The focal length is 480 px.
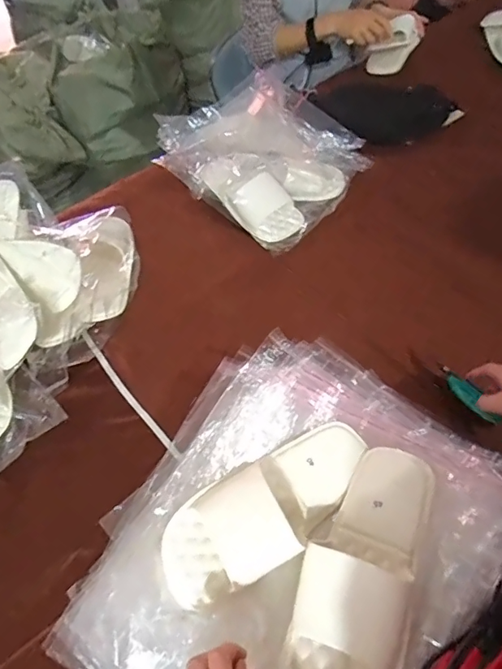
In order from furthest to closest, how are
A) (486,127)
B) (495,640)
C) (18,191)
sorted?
(486,127)
(18,191)
(495,640)

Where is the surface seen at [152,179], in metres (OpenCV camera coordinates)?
(-0.204, -0.321, 0.982)

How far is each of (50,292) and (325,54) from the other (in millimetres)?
958

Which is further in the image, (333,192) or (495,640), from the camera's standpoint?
(333,192)

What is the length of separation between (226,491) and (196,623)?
0.431ft

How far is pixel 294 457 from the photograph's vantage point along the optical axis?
1.897 ft

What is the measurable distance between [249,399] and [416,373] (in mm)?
244

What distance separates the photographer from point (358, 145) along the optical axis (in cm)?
90.0

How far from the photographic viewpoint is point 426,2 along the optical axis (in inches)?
66.06

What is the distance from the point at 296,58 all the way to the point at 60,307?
37.66 inches

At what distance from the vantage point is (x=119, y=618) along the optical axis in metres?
0.468

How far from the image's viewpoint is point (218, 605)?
0.482m

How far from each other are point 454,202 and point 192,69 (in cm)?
139.2

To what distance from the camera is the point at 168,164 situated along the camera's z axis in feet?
3.281

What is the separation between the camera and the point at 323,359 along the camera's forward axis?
2.218ft

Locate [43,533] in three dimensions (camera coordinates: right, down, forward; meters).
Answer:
(-0.255, 0.245, 0.585)

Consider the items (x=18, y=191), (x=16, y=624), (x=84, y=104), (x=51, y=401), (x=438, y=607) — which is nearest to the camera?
(x=438, y=607)

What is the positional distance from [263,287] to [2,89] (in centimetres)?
145.5

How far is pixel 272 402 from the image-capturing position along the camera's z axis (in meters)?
0.615

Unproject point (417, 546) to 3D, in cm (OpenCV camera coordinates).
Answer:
(17.7, 22.5, 50.4)

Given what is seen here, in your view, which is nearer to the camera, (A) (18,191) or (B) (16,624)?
(B) (16,624)

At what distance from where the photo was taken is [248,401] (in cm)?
60.6

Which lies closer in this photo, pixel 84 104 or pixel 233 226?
pixel 233 226
